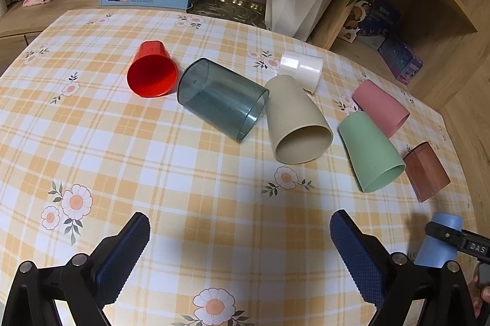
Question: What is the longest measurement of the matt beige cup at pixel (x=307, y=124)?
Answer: 0.116 m

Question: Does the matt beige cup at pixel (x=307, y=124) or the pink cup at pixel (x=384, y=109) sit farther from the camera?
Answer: The pink cup

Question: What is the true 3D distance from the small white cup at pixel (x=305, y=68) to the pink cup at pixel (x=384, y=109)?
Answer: 0.163 m

